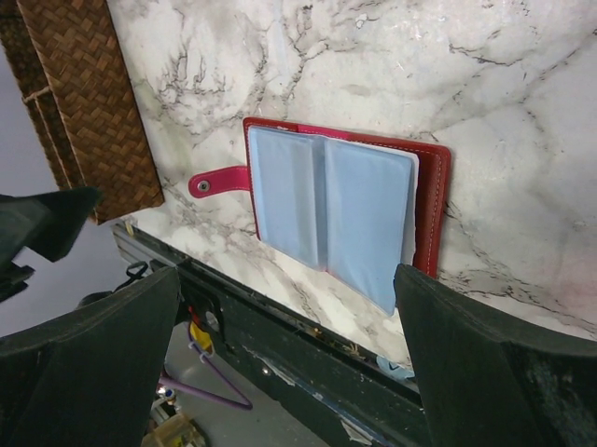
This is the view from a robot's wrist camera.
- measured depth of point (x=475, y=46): 0.15 m
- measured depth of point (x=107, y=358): 0.09 m
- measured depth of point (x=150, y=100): 0.39 m
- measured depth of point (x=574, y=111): 0.13 m
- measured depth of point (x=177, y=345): 0.66 m
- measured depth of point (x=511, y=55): 0.14 m
